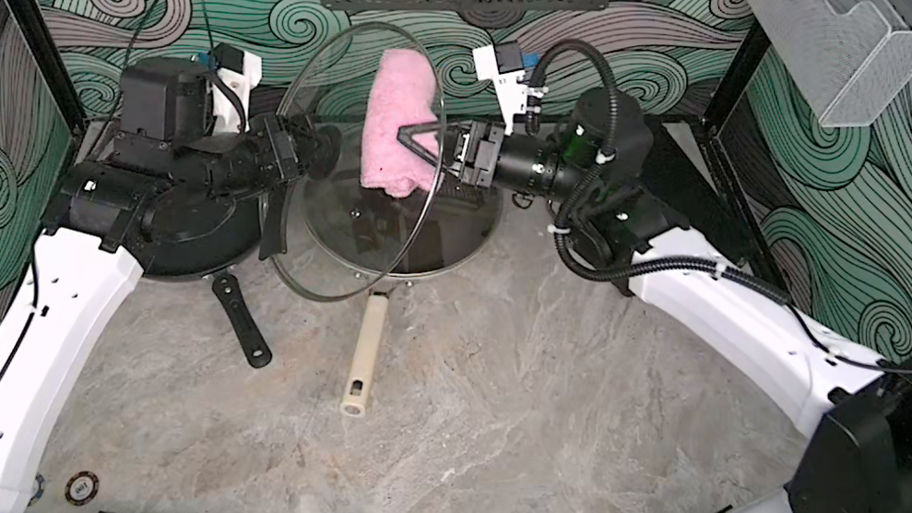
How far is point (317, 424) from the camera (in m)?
0.877
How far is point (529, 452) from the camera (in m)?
0.854
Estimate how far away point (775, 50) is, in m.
0.946
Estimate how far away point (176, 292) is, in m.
0.999
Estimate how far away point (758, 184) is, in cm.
114.6
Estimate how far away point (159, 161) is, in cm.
52.8
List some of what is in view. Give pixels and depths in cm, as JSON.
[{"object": "red poker chip", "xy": [81, 487], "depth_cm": 82.6}]
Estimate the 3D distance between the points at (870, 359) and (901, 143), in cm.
54.7
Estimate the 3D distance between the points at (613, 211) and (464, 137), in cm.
15.3
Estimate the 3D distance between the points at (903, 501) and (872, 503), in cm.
3.1
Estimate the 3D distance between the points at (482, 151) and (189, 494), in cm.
56.4
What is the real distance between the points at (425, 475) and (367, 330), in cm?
19.3
